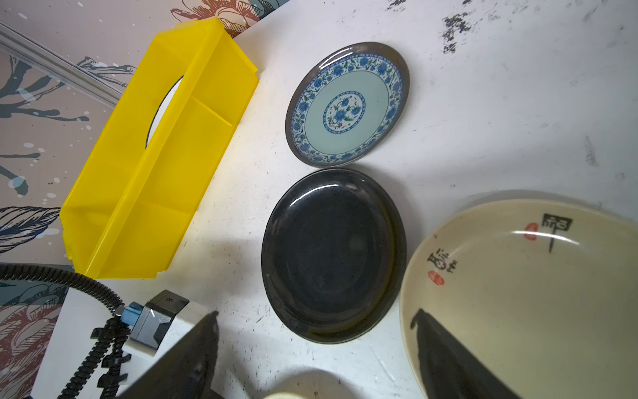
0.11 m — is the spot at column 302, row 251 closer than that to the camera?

no

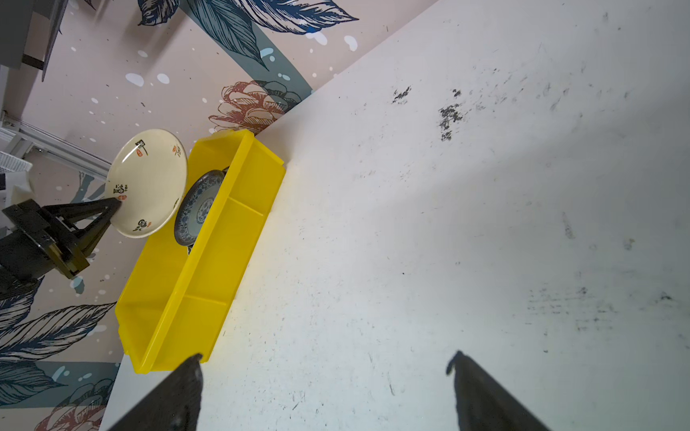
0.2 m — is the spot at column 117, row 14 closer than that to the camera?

no

